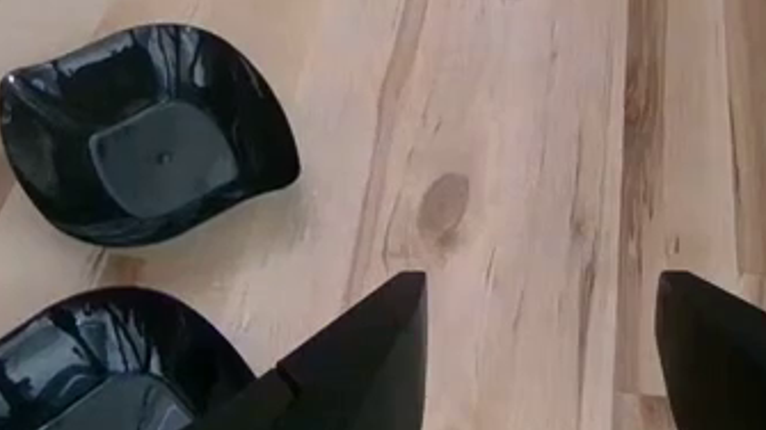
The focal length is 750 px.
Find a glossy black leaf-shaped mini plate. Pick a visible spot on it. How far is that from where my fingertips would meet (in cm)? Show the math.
Where the fingertips would meet: at (555, 298), depth ≈ 10.9 cm
Glossy black leaf-shaped mini plate: at (145, 129), depth ≈ 27.9 cm
Ahead = object depth - fingertip depth = 27.9 - 10.9 = 17.0 cm
Right of the fingertips ≈ -13.8 cm
Down from the fingertips ≈ -3.4 cm
Straight-line distance = sqrt(ahead^2 + right^2 + down^2) = sqrt(17.0^2 + (-13.8)^2 + (-3.4)^2) = 22.2 cm
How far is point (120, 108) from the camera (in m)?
0.275
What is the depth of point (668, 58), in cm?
32.1
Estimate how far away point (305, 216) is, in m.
0.270
